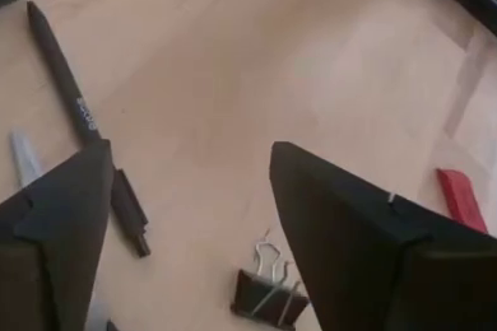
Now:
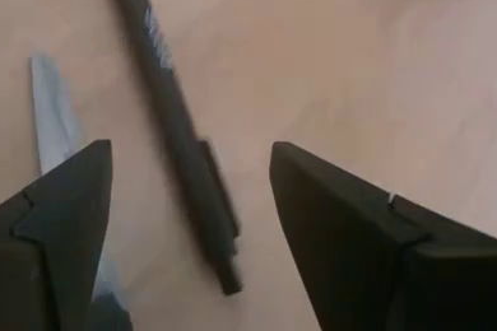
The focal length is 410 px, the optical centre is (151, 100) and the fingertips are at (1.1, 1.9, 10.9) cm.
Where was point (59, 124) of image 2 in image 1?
[32, 171]
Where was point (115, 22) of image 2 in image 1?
[58, 104]
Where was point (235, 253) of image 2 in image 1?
[143, 233]
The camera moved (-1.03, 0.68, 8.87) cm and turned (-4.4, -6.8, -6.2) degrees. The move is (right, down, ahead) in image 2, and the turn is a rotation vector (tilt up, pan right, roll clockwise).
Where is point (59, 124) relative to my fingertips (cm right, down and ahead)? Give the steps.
Match in image 1: (32, 171)
Lens distortion: small
Without the rotation = (32, 171) rotated by (4.4, 6.8, 6.2) degrees = (79, 127)
Shift in x = 79 - 59 = 20 px
Pixels from centre = 79 - 151 = -72 px
Depth = (focal length × move right - pixels from centre × move ahead) / shift = (410 × (-1.03) - (-72) × 8.87) / 20 = (-422.3 - (-638.64)) / 20 = 216.34 / 20 = 10.8 cm
Right of the camera = (x - centre x) × depth / focal length = (59 - 151) × 10.8 / 410 = -2.4 cm
Down from the camera = (y - centre y) × depth / focal length = (124 - 100) × 10.8 / 410 = 0.6 cm
Offset = (right, down, depth) - fingertips = (-2.4, 0.6, 10.8) - (1.1, 1.9, 10.9) = (-3.5, -1.3, -0.1) cm
Between the fingers? maybe
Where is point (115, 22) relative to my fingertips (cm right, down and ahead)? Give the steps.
Match in image 1: (58, 104)
Lens distortion: small
Without the rotation = (58, 104) rotated by (4.4, 6.8, 6.2) degrees = (110, 65)
Shift in y = 65 - 22 = 43 px
Pixels from centre = 65 - 100 = -35 px
Depth = (focal length × move down - pixels from centre × move ahead) / shift = (410 × 0.68 - (-35) × 8.87) / 43 = (278.8 - (-310.45)) / 43 = 589.25 / 43 = 13.7 cm
Right of the camera = (x - centre x) × depth / focal length = (115 - 151) × 13.7 / 410 = -1.2 cm
Down from the camera = (y - centre y) × depth / focal length = (22 - 100) × 13.7 / 410 = -2.6 cm
Offset = (right, down, depth) - fingertips = (-1.2, -2.6, 13.7) - (1.1, 1.9, 10.9) = (-2.3, -4.5, 2.8) cm
Between the fingers? no
